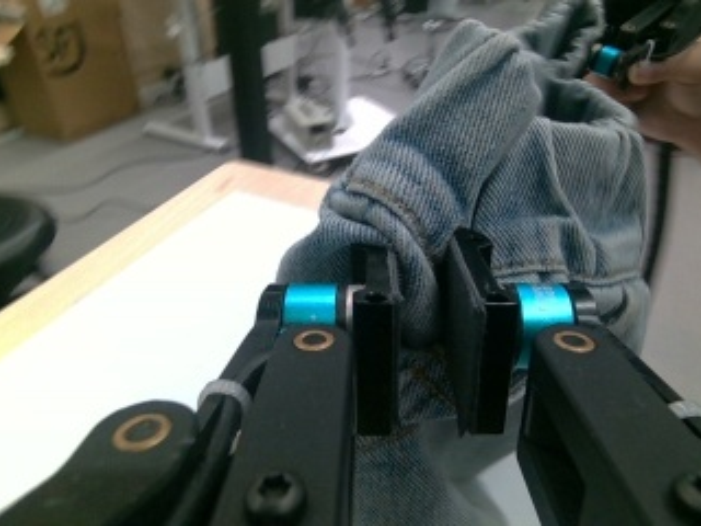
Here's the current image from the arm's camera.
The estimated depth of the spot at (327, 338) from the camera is 7.5 centimeters.
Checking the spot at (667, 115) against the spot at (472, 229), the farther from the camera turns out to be the spot at (667, 115).
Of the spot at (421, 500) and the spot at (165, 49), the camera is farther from the spot at (165, 49).
